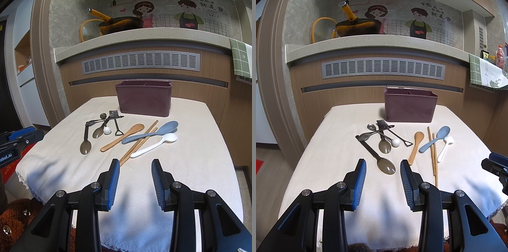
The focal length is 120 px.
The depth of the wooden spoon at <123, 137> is 30.8cm.
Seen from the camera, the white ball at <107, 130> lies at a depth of 33.2cm.
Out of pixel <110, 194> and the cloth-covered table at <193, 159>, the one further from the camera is the cloth-covered table at <193, 159>.
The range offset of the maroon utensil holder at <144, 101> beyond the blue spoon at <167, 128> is 7.2cm.
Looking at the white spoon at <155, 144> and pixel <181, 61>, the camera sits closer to the white spoon at <155, 144>.
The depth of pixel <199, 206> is 5.5cm.
